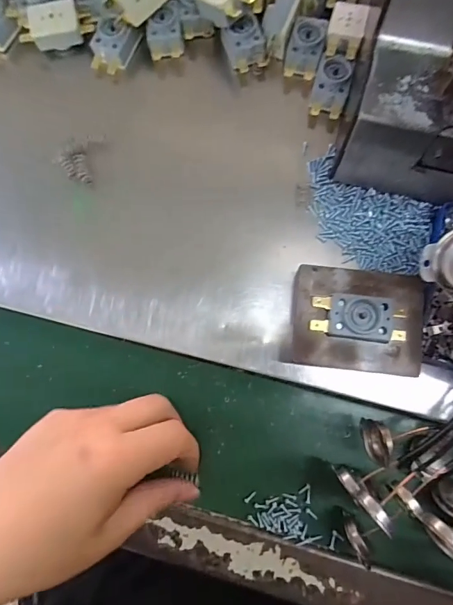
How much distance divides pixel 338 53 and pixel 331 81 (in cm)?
2.6

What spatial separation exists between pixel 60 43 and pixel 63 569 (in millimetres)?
378

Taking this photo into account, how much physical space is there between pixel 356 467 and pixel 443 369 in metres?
0.090

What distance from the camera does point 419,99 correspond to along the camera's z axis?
224 mm

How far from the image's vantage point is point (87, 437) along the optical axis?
21.4 centimetres

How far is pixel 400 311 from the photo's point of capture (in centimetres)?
25.2

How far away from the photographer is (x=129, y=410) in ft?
0.772

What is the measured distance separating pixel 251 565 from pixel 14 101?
0.443 m

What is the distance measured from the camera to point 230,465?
0.944 feet

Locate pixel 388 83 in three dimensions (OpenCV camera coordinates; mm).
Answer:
(92, -125, 228)

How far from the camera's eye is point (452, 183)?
274 millimetres

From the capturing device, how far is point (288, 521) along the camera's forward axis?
0.277m

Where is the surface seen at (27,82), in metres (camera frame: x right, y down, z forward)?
(-0.184, -0.203, 0.370)

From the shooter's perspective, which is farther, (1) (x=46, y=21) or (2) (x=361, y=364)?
(1) (x=46, y=21)

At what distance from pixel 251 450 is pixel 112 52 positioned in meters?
0.326

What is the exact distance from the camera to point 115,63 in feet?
1.067

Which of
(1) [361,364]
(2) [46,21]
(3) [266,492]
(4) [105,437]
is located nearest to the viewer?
(4) [105,437]

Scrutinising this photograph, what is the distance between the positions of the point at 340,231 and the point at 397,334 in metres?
0.085

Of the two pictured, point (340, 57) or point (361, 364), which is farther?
point (340, 57)

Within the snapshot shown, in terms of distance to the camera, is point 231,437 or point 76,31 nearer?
point 231,437

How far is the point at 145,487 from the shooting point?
241 millimetres

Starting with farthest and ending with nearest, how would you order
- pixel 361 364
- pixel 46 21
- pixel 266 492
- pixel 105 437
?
pixel 46 21, pixel 266 492, pixel 361 364, pixel 105 437

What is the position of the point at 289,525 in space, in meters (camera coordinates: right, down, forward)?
(0.043, 0.154, 0.277)
